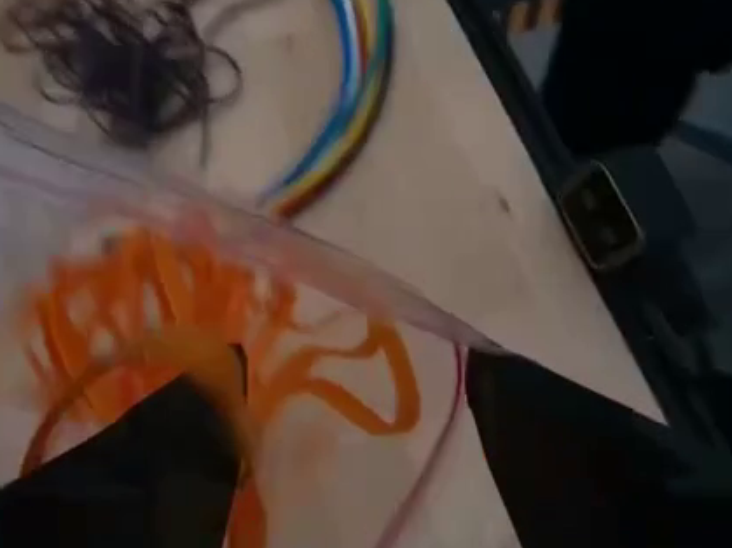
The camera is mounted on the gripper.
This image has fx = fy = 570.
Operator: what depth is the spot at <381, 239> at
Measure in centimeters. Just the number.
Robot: 29.9
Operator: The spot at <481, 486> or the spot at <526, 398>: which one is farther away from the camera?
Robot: spot at <481, 486>
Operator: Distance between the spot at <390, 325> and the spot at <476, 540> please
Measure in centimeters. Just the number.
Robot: 10.5
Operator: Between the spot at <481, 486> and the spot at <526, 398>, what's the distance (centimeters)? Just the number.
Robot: 20.0
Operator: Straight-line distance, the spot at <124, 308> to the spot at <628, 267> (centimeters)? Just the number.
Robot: 24.5
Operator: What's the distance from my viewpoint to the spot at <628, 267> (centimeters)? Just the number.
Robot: 27.1
